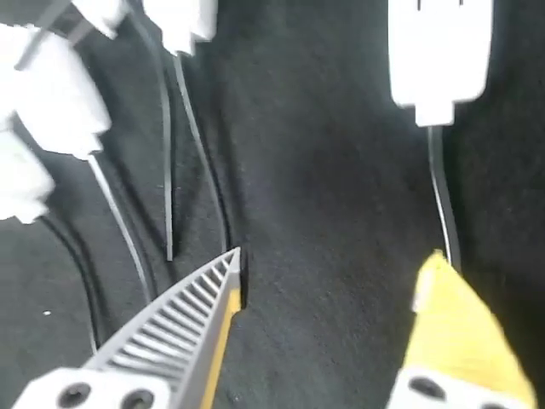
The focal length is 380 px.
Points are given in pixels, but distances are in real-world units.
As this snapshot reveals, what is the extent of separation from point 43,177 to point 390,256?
166mm

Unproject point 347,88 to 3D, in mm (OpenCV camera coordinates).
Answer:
(30, -46, 152)

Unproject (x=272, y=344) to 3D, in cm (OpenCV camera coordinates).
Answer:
(0.1, 6.1, 16.8)

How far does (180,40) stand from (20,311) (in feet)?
0.56

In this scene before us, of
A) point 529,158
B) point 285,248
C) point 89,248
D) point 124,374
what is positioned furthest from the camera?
point 89,248

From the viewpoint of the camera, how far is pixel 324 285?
0.523 ft

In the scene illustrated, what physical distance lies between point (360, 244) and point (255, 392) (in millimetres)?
82

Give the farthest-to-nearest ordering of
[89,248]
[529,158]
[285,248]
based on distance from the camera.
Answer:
[89,248] → [285,248] → [529,158]

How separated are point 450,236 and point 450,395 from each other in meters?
0.08

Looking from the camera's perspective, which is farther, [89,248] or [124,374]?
[89,248]

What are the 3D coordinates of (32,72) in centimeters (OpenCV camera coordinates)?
(-10.2, -5.7, 16.4)

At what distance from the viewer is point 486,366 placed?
81 millimetres

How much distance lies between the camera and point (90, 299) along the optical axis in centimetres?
19.7

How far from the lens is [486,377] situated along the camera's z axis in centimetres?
7.8

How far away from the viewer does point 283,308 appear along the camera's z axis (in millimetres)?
166

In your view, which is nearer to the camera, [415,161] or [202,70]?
[415,161]

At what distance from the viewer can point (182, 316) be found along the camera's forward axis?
0.10 metres

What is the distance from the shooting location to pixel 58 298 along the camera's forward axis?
7.98 inches

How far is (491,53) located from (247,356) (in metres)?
0.15

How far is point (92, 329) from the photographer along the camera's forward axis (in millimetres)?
197

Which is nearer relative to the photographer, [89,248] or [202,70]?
[202,70]

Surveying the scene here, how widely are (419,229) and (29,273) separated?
0.20 meters

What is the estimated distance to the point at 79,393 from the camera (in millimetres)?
73
